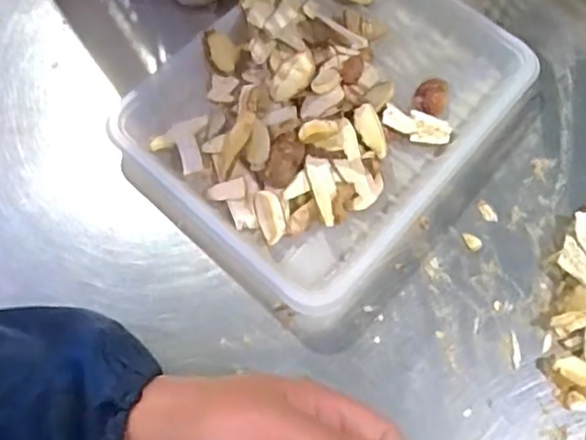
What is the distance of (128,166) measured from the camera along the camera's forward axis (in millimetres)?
433

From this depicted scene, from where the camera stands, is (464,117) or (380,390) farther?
(464,117)

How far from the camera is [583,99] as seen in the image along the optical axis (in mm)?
469

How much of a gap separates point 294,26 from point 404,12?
99mm

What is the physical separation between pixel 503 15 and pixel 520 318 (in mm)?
254

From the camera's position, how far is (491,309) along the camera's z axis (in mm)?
409

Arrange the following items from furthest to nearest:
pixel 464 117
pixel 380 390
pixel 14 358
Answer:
pixel 464 117
pixel 380 390
pixel 14 358

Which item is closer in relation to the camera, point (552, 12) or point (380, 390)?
point (380, 390)

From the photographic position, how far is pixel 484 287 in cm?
41.6

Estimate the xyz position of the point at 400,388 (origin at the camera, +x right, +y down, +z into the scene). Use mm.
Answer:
(66, 99, 394)

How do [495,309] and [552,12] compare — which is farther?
[552,12]

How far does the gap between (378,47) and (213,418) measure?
295mm

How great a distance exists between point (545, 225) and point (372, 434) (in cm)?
19.3

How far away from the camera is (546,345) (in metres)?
0.402

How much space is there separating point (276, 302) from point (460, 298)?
0.389 ft

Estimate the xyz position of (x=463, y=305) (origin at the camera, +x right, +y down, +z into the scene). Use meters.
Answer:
(0.111, 0.053, 0.412)

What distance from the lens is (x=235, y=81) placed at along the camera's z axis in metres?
0.457

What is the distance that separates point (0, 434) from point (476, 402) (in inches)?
10.08

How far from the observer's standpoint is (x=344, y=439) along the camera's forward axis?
0.322 meters

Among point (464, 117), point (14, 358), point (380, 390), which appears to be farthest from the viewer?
point (464, 117)

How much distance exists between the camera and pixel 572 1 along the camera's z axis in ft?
1.637

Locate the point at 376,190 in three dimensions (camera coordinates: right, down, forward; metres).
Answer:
(0.057, -0.021, 0.419)

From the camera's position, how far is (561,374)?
0.385m
